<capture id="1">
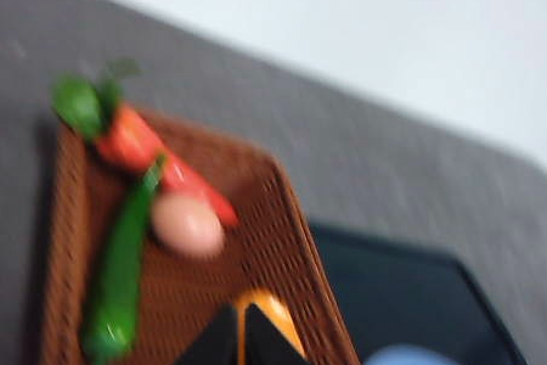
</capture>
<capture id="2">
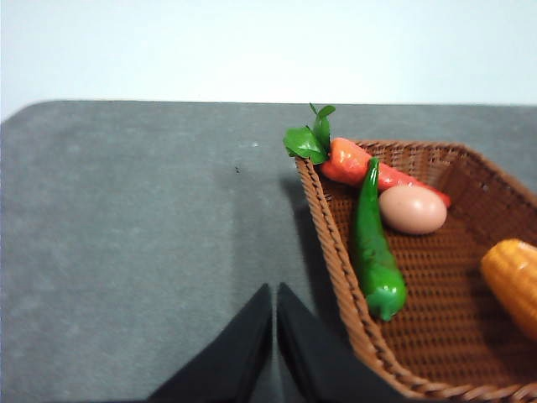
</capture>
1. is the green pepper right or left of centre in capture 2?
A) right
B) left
A) right
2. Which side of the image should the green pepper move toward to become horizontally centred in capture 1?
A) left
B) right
B) right
